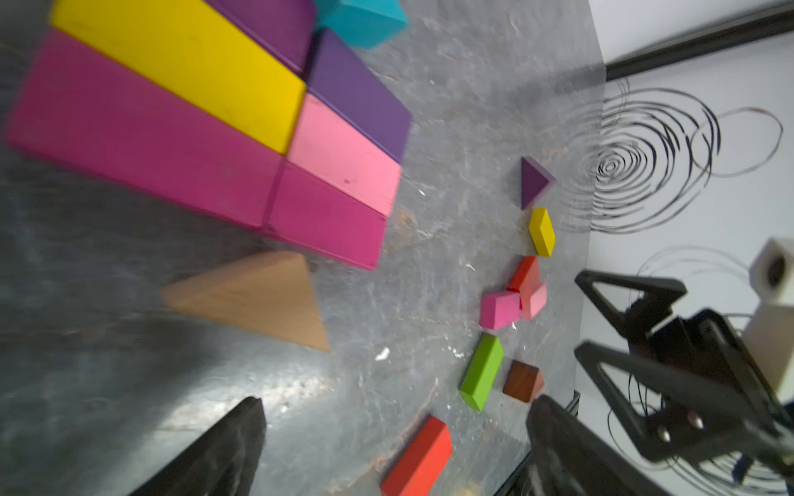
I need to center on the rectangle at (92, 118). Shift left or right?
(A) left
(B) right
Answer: (A) left
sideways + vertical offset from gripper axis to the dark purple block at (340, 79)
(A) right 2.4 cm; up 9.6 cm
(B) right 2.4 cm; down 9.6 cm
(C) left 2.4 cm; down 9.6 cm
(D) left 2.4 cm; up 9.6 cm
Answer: (D) left 2.4 cm; up 9.6 cm
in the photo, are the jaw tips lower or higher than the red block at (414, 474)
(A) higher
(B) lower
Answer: (A) higher
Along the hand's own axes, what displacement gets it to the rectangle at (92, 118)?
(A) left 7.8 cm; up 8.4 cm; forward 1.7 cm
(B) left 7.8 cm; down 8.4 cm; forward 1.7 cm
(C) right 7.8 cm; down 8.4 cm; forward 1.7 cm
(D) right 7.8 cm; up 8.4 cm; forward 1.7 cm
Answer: (A) left 7.8 cm; up 8.4 cm; forward 1.7 cm
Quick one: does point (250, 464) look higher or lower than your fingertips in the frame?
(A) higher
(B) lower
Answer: (B) lower
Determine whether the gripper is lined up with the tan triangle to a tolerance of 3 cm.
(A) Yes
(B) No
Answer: (B) No
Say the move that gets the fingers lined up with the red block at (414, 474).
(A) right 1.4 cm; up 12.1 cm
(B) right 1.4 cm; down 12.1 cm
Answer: (B) right 1.4 cm; down 12.1 cm
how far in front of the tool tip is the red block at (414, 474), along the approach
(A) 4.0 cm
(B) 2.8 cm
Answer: (A) 4.0 cm
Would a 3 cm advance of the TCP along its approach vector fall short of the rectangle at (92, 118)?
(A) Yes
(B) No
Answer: (B) No
